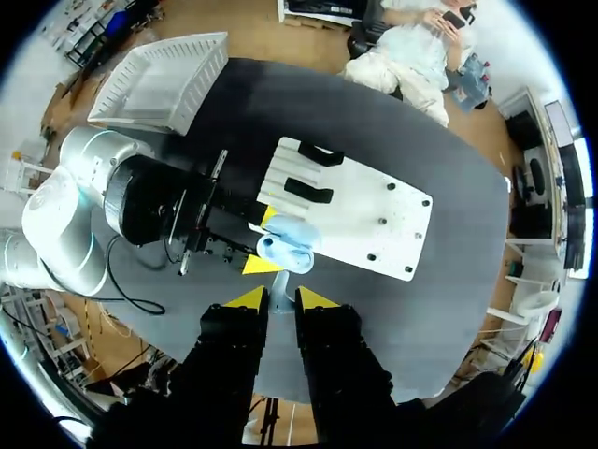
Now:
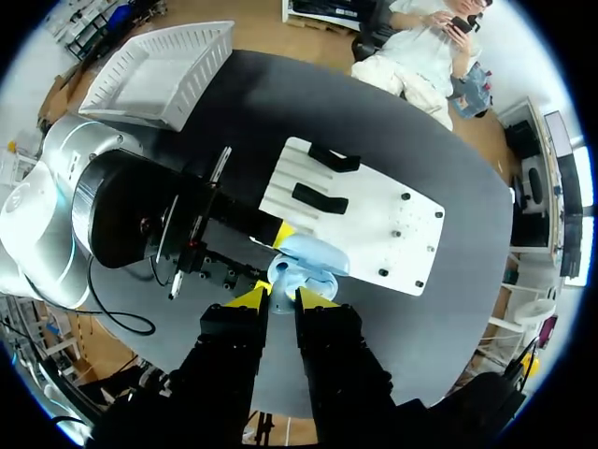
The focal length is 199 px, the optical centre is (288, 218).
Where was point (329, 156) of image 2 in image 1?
[316, 152]
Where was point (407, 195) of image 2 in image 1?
[393, 185]
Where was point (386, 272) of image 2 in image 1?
[374, 257]
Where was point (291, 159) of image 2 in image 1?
[284, 157]
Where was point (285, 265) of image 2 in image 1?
[270, 240]
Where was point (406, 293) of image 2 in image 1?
[396, 277]
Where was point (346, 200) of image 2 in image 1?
[331, 191]
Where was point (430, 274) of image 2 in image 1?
[419, 260]
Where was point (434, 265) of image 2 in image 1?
[423, 251]
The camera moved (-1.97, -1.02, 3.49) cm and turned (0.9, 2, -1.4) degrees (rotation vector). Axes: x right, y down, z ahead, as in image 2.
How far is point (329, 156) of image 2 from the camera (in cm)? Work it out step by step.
Same point in image 1: (316, 152)
Lens distortion: small
Without the rotation = (316, 152) rotated by (-0.9, -2, 1.4) degrees = (310, 156)
Parallax in x = 310 - 329 = -19 px
Pixels from centre = 310 - 288 = 22 px
Depth = (focal length · move right - pixels from centre · move ahead) / parallax = (199 · (-1.97) - 22 · 3.49) / (-19) = (-392.03 - 76.78) / (-19) = -468.81 / (-19) = 24.7 cm
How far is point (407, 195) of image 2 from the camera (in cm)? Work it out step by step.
Same point in image 1: (393, 185)
Lens distortion: too large to triangulate
Estimated depth ≈ 26.2 cm
